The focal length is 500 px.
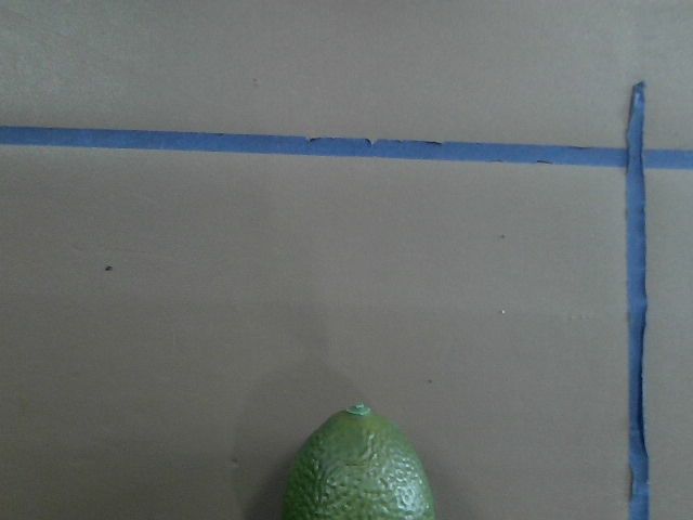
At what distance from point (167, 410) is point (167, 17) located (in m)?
0.204

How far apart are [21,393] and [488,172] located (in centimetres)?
26.1

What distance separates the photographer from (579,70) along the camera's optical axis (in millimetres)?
262

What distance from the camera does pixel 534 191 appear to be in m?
0.257

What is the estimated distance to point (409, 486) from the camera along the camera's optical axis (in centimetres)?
20.4

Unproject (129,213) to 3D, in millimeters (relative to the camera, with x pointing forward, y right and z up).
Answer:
(259, -112, 25)

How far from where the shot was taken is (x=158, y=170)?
0.854ft

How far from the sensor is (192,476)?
0.811 ft

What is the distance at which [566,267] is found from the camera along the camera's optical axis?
25.4 cm

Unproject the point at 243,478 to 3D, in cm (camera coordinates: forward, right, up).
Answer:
(24.7, -5.1, -10.5)

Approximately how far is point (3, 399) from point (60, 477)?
1.91 inches

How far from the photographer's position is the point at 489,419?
0.813ft

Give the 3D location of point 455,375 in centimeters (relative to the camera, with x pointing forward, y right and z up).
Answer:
(25.0, 5.4, -5.6)

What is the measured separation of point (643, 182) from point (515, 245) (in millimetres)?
74

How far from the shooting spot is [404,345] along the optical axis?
0.251m

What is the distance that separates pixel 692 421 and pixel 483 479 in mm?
107

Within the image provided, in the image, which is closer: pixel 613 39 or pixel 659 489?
pixel 659 489

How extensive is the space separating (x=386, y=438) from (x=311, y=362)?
0.057 metres

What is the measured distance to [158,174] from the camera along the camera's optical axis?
260mm
